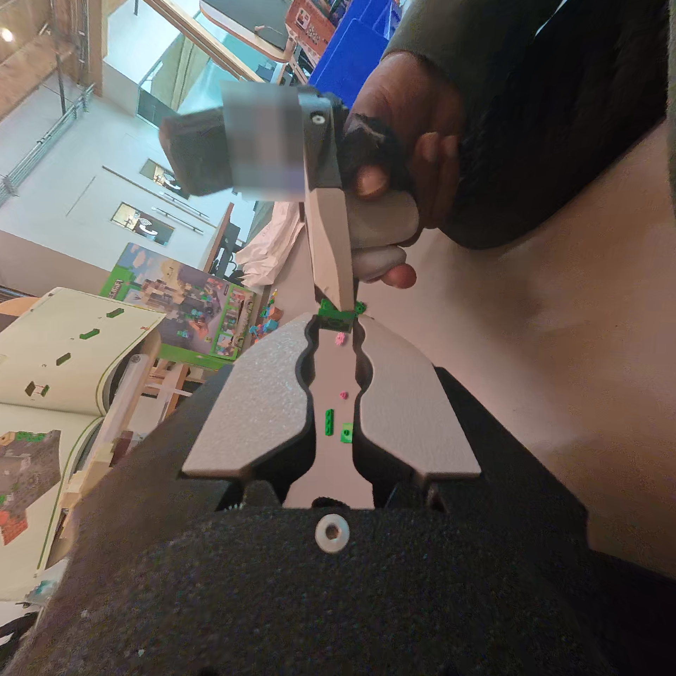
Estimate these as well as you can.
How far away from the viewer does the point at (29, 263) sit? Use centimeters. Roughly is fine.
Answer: Close to 383 cm.
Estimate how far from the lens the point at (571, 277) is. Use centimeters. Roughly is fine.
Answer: That's 15 cm.
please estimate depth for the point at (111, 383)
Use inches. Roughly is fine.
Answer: Roughly 16 in.
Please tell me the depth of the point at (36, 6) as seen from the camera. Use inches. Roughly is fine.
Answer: Roughly 133 in.
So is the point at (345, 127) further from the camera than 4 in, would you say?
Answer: Yep.
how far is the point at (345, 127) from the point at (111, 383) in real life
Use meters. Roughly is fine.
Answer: ~0.46 m
